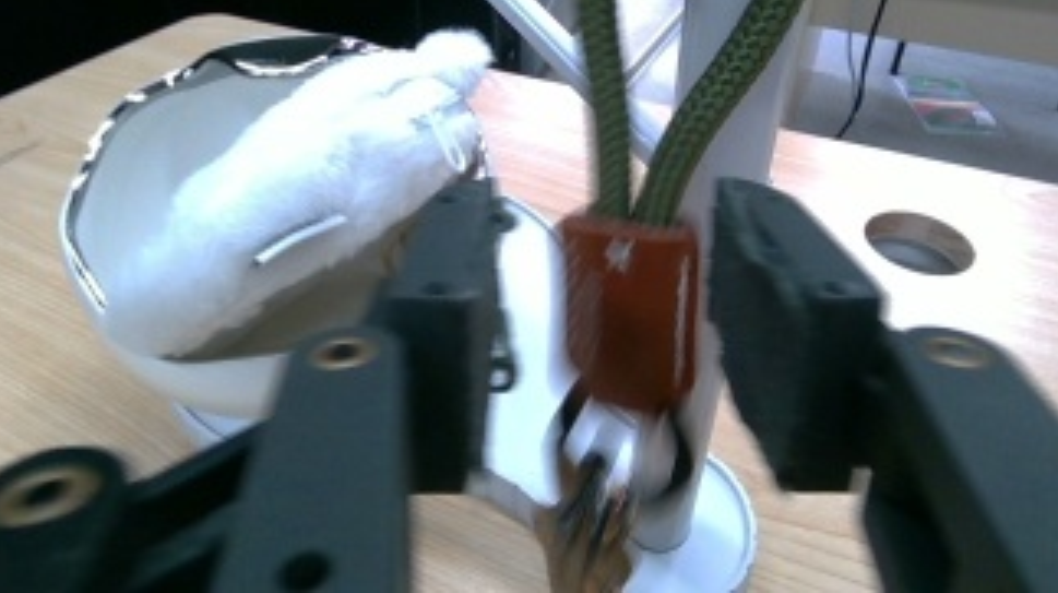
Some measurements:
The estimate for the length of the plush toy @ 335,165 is thirteen centimetres.
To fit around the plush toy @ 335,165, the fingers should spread four centimetres.
